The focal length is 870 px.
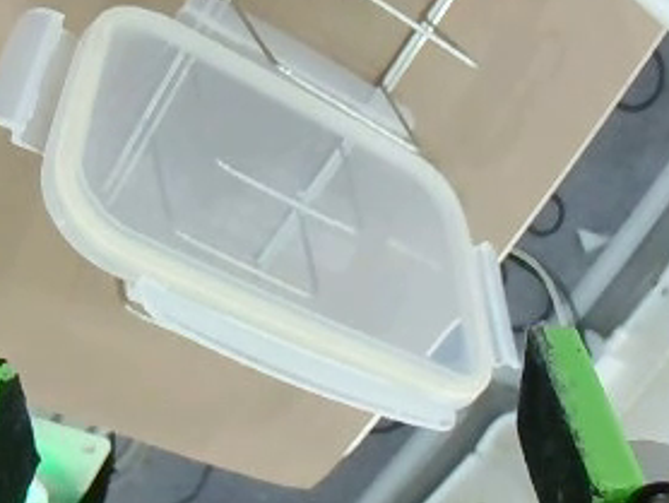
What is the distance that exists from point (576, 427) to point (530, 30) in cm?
33.0

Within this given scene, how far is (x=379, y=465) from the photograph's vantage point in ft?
5.739

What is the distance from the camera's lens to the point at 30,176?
0.392 meters

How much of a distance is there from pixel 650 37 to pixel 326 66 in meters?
0.176

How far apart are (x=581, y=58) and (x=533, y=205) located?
0.084m

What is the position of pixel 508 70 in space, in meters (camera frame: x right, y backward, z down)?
(0.087, -0.422, -0.088)

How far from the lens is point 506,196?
45.7 centimetres

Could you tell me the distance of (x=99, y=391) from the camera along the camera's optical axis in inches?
18.07

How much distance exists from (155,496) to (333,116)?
4.742 ft

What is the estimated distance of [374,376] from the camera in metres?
0.309

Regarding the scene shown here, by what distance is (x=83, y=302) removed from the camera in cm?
43.1

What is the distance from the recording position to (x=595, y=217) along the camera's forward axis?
5.426ft

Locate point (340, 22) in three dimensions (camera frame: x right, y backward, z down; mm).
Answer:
(3, -390, -104)

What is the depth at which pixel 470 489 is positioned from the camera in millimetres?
1748

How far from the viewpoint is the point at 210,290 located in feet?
0.914

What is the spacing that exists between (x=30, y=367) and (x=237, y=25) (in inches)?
8.32

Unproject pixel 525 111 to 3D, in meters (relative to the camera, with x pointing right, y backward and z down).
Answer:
(0.098, -0.435, -0.070)
